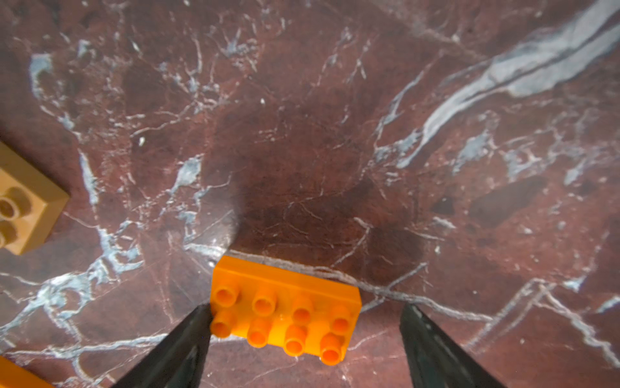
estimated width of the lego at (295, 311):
0.03 m
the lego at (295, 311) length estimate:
0.06 m
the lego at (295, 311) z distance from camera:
0.09 m
